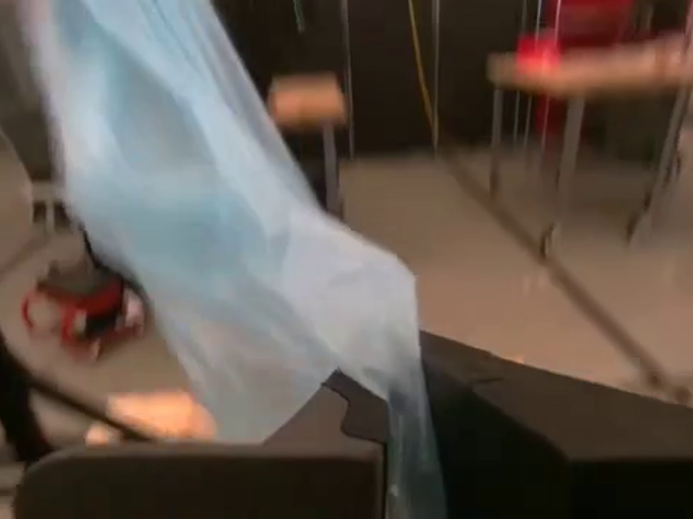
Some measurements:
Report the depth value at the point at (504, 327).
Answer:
Along the camera's viewing axis, the point at (504, 327) is 2.26 meters out.
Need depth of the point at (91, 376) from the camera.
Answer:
The range from the camera to the point at (91, 376) is 2.08 meters.
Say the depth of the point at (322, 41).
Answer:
The photo places the point at (322, 41) at a depth of 4.25 meters.
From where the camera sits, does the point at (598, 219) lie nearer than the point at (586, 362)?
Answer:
Nope.
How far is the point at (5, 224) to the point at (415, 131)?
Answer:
The distance separating the point at (5, 224) and the point at (415, 131) is roughly 3.77 meters.
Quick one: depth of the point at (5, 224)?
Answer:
Measured from the camera, the point at (5, 224) is 3.87 meters away.
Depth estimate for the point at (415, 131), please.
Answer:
The point at (415, 131) appears at a camera distance of 4.62 meters.
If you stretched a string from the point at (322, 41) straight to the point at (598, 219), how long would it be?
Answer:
Measured point to point, the point at (322, 41) and the point at (598, 219) are 2.80 meters apart.
